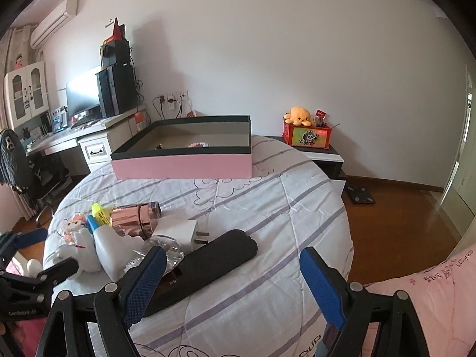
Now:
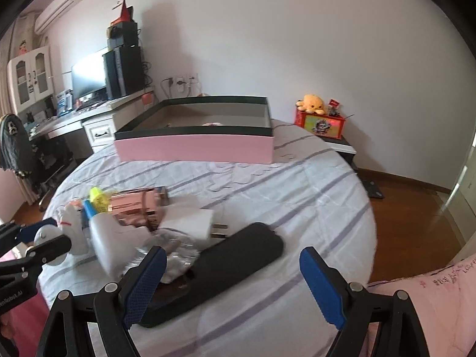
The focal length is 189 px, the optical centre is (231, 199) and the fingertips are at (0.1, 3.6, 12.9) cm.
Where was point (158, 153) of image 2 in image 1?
[150, 172]
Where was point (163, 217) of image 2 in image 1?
[155, 227]
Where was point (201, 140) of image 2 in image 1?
[188, 160]
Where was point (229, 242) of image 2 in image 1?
[210, 246]
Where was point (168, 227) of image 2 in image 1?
[160, 234]
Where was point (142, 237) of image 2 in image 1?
[138, 244]
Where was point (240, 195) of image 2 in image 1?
[221, 207]
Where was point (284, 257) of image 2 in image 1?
[257, 258]
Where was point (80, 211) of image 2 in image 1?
[83, 224]
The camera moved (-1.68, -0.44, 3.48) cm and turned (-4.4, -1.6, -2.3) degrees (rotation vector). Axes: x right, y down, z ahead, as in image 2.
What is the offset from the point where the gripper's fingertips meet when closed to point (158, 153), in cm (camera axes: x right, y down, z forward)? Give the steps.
Same point in image 1: (150, 172)
Lens distortion: small
Corrected for the turn = (150, 172) rotated by (4.4, 1.6, 2.3) degrees = (156, 154)
Shift in x = 156 - 158 = -2 px, too small to triangulate
Depth by eye ≈ 29.1 cm
Right of the camera ≈ -12.2 cm
Down from the camera ≈ -7.6 cm
Offset = (right, down, depth) - fingertips = (-12.2, -7.6, 29.1) - (0.1, 3.6, 12.9) = (-12.3, -11.2, 16.2) cm
Would the fingertips close on that exact spot? no
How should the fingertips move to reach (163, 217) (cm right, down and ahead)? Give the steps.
Same point in image 1: (155, 227)
Lens distortion: small
Corrected for the turn = (155, 227) rotated by (4.4, 1.6, 2.3) degrees = (161, 209)
Shift in y = 209 - 217 = -8 px, too small to triangulate
Depth by eye ≈ 17.8 cm
Right of the camera ≈ -6.8 cm
Down from the camera ≈ 1.8 cm
Offset = (right, down, depth) - fingertips = (-6.8, 1.8, 17.8) - (0.1, 3.6, 12.9) = (-6.9, -1.8, 4.9) cm
Would the fingertips close on that exact spot? no
